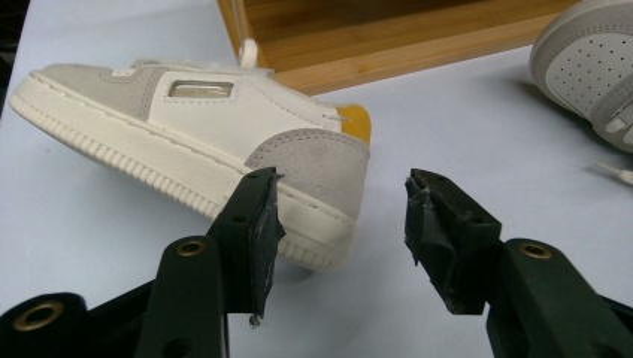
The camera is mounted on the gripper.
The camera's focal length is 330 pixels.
What's the range from the camera to pixel (x=530, y=252)? Measure in cm. Answer in JSON. Answer: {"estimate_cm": 6.8}
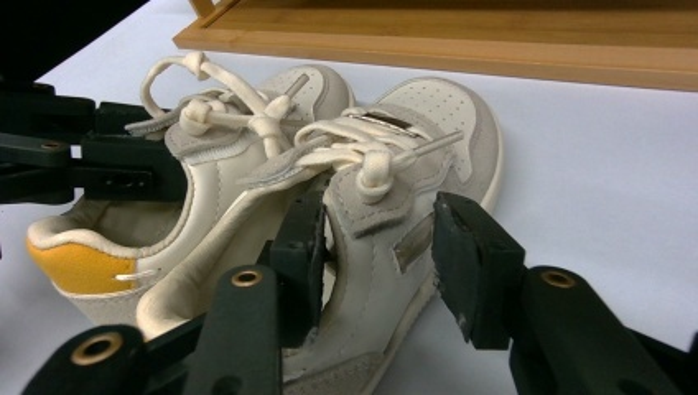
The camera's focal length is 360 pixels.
What's the range from the camera to pixel (x=458, y=150)? Measure in cm. Answer in JSON. Answer: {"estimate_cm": 12.8}
